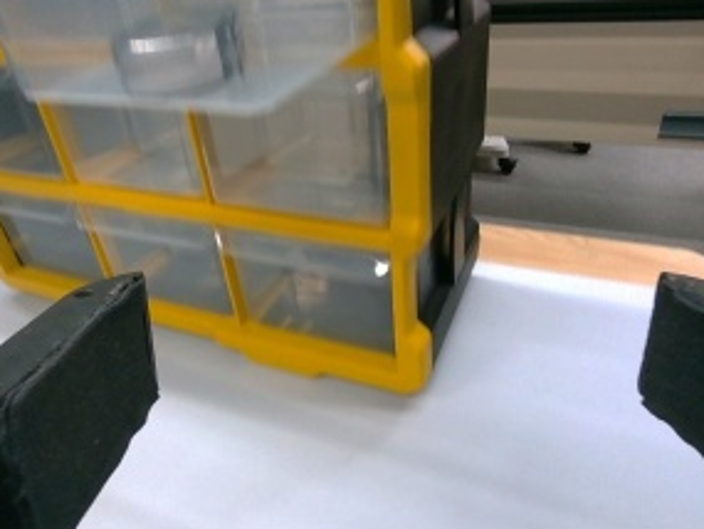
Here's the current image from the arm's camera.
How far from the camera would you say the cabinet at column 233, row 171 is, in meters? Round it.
0.30 m
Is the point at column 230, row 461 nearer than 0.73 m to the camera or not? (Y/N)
Y
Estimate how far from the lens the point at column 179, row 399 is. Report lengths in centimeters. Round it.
36 cm
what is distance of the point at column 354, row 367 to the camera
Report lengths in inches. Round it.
13 in
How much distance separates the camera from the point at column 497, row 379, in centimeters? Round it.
35 cm
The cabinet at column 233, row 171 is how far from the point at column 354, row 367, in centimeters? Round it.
14 cm
